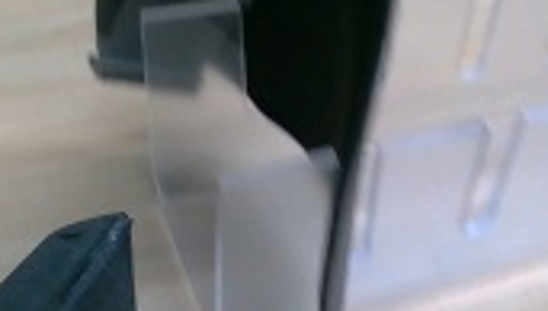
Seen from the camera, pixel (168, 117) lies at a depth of 8.3 inches.
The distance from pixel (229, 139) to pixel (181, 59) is 1.4 inches.
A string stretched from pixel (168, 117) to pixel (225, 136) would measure 0.8 inches.
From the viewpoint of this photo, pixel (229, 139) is 8.8 inches away.
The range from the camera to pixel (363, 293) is 7.7 inches.
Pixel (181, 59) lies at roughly 7.8 inches from the camera.
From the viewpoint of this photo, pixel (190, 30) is 7.6 inches away.
